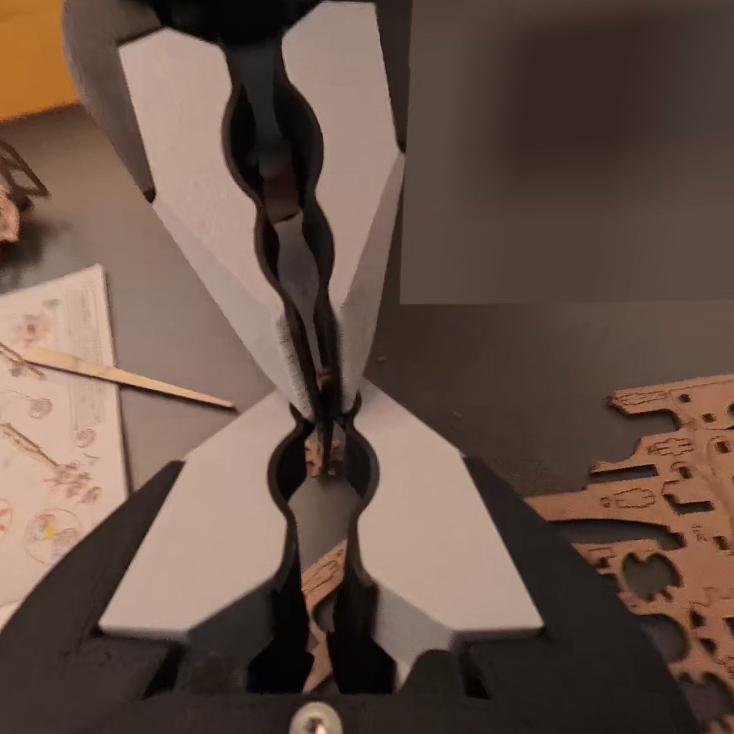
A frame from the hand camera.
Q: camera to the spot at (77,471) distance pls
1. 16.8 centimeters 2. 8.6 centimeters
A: 1. 16.8 centimeters
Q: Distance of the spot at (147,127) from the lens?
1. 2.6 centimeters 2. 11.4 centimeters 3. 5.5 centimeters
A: 2. 11.4 centimeters
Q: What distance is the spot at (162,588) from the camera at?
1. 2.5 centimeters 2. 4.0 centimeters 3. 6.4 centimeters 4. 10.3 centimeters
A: 3. 6.4 centimeters
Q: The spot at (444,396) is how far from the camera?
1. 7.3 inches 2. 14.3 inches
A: 1. 7.3 inches
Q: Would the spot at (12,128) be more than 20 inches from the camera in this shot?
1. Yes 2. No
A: 2. No
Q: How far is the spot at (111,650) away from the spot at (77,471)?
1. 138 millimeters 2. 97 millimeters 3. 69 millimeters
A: 1. 138 millimeters
